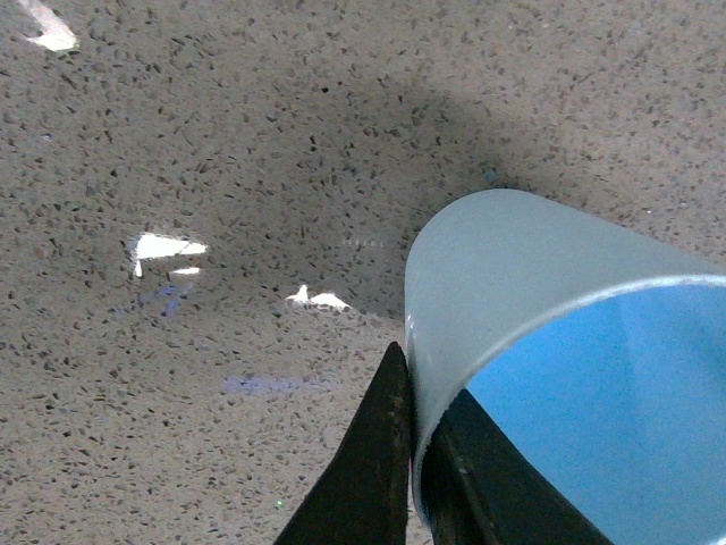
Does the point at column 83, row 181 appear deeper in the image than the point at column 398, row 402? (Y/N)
Y

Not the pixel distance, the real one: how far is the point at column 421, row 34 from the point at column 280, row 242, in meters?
Around 0.080 meters.

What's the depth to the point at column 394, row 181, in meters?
0.154 meters.

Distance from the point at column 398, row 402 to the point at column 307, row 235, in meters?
Roughly 0.087 meters.

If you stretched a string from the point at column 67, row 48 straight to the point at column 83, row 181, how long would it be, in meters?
~0.036 meters

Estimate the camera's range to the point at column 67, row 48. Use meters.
Estimated at 0.125 meters.

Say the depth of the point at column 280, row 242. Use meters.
It's roughly 0.152 meters from the lens.

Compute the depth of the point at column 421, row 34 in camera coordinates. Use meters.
About 0.143 meters.

